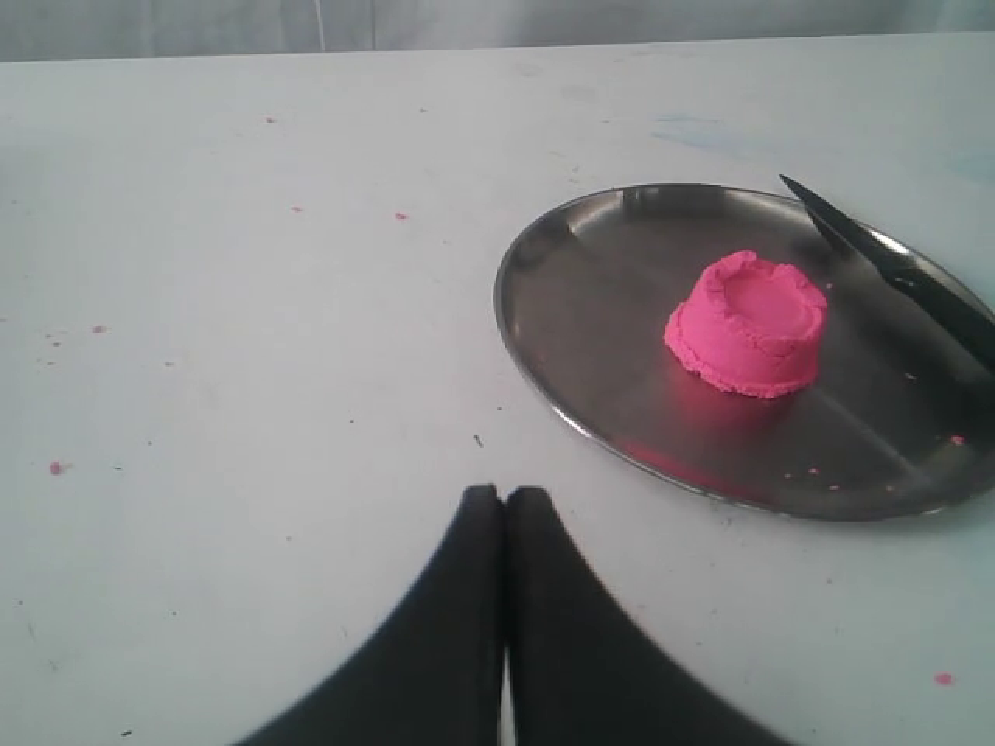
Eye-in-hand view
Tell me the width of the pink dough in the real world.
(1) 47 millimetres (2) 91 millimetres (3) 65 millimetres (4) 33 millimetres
(3)
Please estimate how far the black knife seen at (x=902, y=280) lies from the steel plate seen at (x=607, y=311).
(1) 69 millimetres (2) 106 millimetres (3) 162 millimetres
(3)
